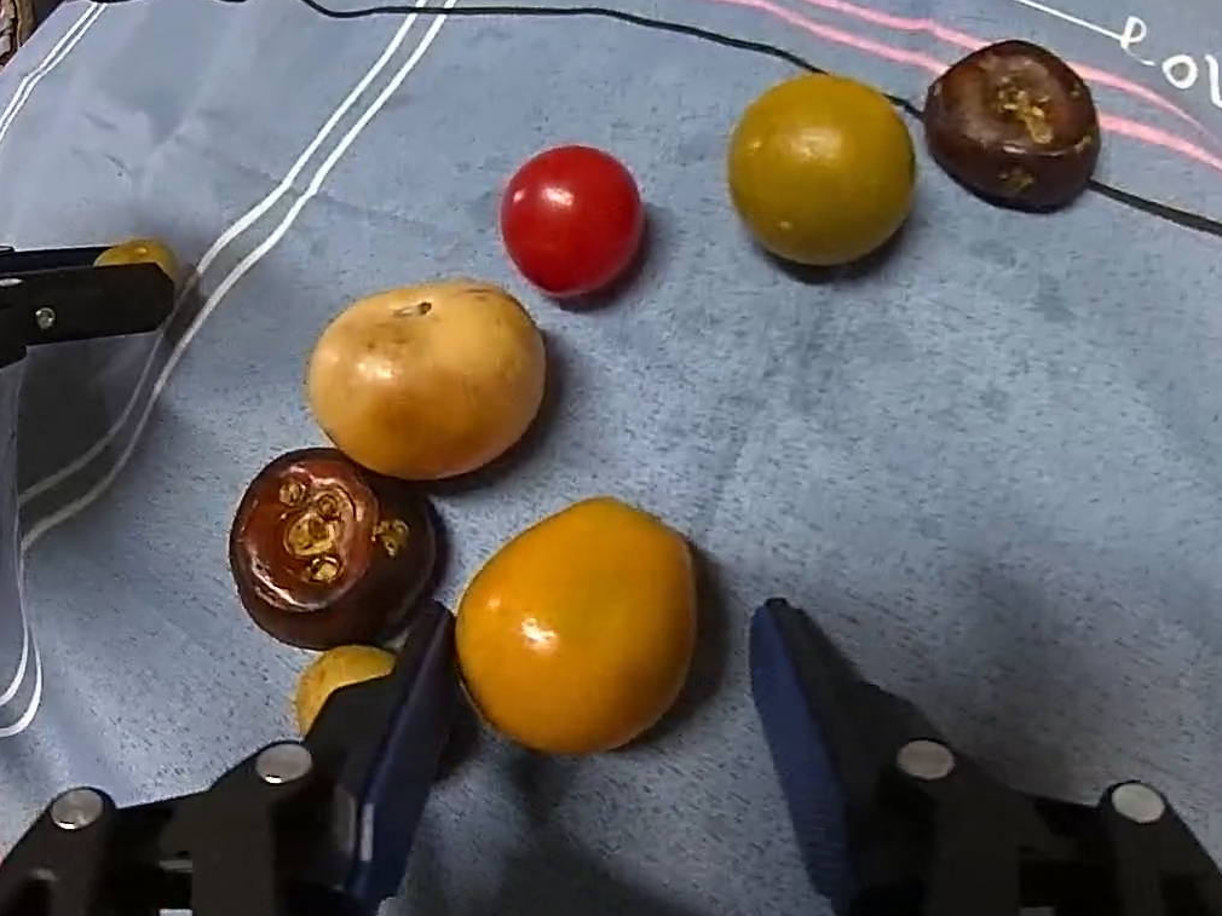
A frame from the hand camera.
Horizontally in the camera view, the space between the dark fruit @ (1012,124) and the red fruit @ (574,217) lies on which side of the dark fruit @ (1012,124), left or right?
left
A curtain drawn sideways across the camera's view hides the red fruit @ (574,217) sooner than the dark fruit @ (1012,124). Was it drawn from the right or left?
left
